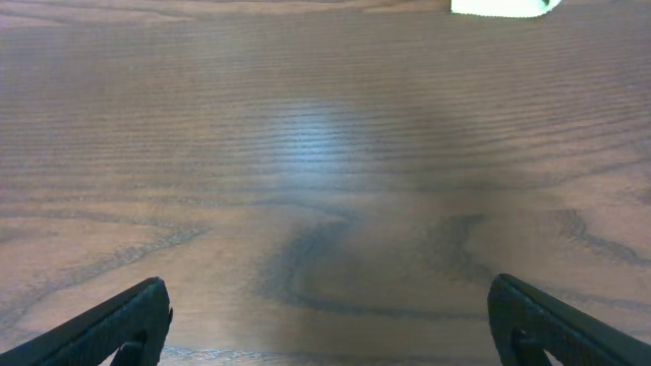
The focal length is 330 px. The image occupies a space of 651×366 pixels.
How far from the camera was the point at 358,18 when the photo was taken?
26.4 centimetres

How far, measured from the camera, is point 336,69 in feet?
0.784

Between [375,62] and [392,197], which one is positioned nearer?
[392,197]

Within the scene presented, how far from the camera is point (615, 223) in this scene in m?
0.186

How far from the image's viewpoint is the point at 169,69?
0.240 m

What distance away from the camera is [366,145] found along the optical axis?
21.0 cm

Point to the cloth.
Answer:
(499, 7)

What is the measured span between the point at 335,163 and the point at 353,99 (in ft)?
0.172

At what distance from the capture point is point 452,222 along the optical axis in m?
0.187

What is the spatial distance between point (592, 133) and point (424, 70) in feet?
0.382

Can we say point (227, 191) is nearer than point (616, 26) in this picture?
Yes

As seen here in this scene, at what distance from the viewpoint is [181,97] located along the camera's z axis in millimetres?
228

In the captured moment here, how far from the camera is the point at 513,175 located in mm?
200

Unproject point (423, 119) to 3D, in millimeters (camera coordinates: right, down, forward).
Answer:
(67, -41, 219)

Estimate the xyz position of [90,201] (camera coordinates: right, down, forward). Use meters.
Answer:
(-0.137, 0.012, 0.193)

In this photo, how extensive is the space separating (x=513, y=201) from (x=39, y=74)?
33.4 cm

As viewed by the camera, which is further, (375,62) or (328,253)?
(375,62)
